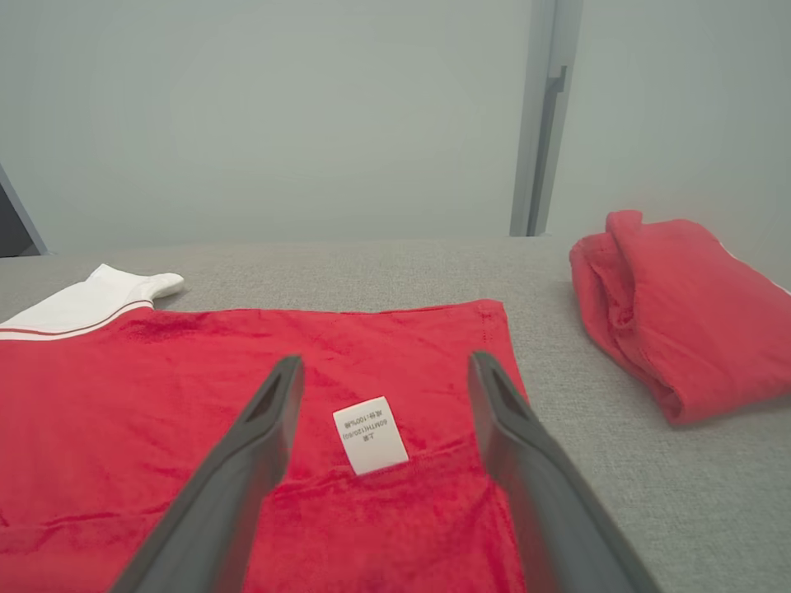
The width of the white label is 25 mm.
